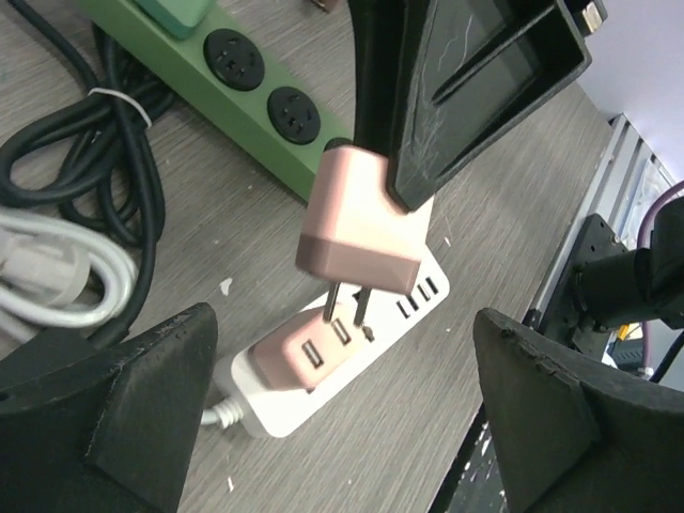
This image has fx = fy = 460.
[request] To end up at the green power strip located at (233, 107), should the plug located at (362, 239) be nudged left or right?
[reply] left
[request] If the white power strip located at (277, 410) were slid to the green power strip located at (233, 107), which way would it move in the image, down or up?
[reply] up
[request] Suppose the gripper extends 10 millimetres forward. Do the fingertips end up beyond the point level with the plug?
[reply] no
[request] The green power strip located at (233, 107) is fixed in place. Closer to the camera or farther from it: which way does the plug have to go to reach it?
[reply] farther
